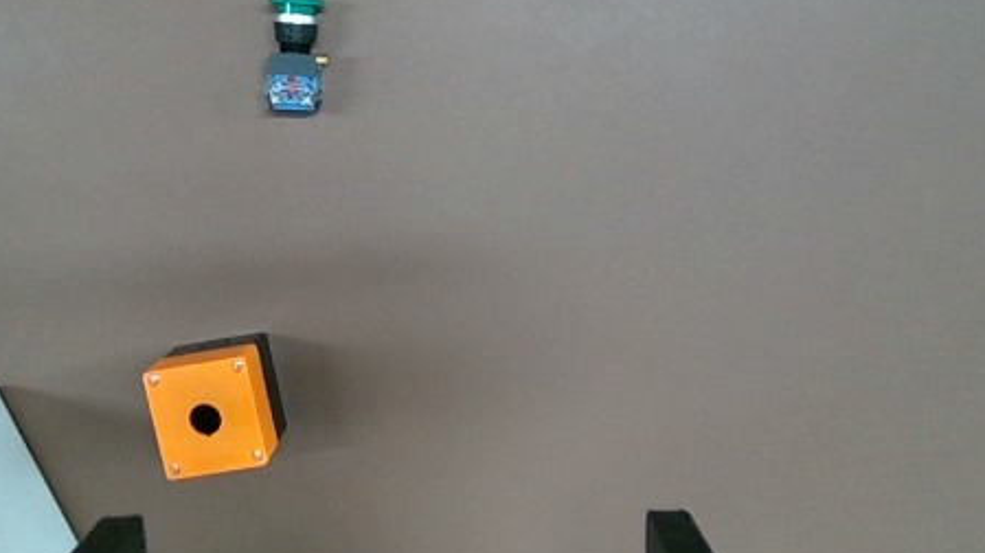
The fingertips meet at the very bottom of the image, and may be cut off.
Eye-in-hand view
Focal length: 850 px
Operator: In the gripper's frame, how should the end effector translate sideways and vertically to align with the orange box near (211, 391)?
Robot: Left by 14.7 cm, down by 10.3 cm
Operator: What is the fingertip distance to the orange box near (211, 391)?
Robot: Approximately 43.7 cm
